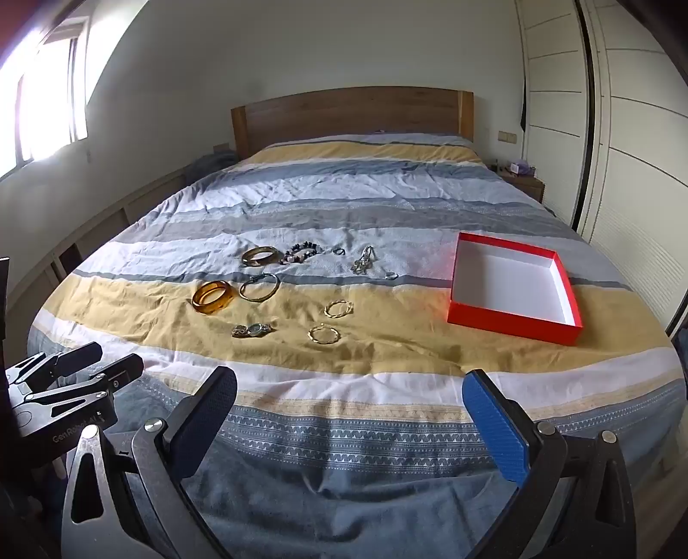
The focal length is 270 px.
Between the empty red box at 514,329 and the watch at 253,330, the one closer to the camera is the empty red box.
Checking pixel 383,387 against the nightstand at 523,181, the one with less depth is pixel 383,387.
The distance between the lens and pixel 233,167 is 148.4 centimetres.
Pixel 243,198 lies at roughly 90.3 centimetres from the camera.
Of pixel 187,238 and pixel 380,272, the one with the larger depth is pixel 187,238.
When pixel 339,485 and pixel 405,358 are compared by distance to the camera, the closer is pixel 339,485.
